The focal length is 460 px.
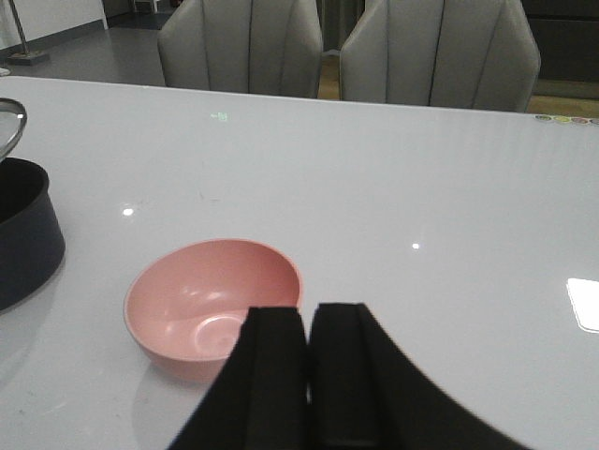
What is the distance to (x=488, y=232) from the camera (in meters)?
0.513

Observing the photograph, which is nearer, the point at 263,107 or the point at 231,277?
the point at 231,277

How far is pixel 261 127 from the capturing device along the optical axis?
0.766 metres

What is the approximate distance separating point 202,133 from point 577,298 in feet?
1.839

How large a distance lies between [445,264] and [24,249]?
393 mm

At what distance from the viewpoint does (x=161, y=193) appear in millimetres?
590

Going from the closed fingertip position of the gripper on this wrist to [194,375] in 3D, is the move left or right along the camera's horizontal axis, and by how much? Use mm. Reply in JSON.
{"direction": "left", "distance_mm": 73}

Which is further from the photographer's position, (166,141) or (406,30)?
(406,30)

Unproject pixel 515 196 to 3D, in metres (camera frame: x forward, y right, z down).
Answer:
(0.575, 0.271, -0.022)

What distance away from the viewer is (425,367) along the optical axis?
364 mm

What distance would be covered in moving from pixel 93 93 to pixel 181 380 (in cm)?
73.2

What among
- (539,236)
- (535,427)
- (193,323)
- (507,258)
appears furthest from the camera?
(539,236)

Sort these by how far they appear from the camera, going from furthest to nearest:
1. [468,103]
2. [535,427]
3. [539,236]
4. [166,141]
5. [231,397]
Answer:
[468,103]
[166,141]
[539,236]
[535,427]
[231,397]

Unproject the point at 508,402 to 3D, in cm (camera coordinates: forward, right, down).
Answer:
(33.8, 15.4, 13.7)

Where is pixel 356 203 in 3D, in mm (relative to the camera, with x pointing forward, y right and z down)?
(565, 73, -12)

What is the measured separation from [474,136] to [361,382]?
2.339 feet

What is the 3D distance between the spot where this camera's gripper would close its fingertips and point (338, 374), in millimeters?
34

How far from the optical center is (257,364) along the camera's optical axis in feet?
0.287

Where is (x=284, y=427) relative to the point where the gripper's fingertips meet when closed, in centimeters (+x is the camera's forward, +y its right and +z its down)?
(-4.6, -0.5, 0.1)

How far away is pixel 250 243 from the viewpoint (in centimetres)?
40.4

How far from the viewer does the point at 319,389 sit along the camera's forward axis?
0.260 ft

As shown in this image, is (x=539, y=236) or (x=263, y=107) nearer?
(x=539, y=236)

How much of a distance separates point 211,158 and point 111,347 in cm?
34.5

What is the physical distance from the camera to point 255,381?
83 millimetres

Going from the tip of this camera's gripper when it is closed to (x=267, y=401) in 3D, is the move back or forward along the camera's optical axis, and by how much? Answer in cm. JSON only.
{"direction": "back", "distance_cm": 3.9}

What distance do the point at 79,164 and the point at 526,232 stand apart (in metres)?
0.587

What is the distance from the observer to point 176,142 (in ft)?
2.353
